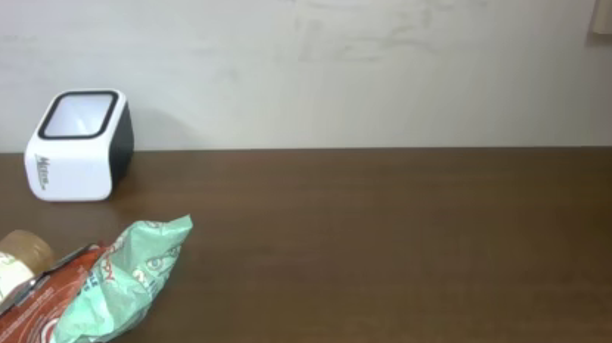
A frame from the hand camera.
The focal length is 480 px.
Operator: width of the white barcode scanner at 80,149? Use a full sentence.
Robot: A gripper closing on the white barcode scanner at 80,149 needs an opening of about 11.4 centimetres.
